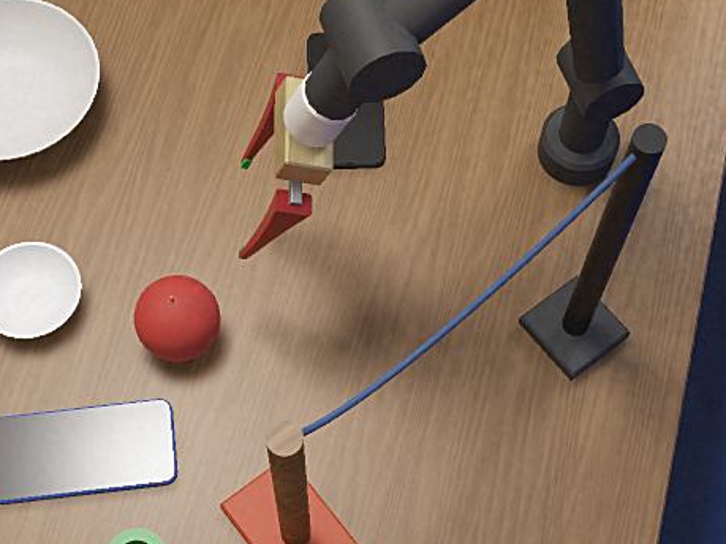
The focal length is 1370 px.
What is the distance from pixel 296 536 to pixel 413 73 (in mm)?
372

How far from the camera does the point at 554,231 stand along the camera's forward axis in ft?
2.94

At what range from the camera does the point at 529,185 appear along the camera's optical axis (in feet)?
4.00

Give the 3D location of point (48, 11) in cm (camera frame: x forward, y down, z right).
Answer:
(124.6, -23.6, -28.5)

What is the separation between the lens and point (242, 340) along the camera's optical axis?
115.3cm

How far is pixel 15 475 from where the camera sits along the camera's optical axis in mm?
1091

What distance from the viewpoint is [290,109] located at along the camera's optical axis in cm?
94.9

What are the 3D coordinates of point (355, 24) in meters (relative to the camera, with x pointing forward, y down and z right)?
(0.853, -0.153, -0.005)

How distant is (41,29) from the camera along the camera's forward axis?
1.26 m

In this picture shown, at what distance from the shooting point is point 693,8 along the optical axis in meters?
1.30

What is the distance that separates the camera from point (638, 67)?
4.183 ft

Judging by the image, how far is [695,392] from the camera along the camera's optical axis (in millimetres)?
1648

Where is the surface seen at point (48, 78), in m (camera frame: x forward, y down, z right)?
(1.256, -0.177, -0.288)

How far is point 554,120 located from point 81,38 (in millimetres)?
429
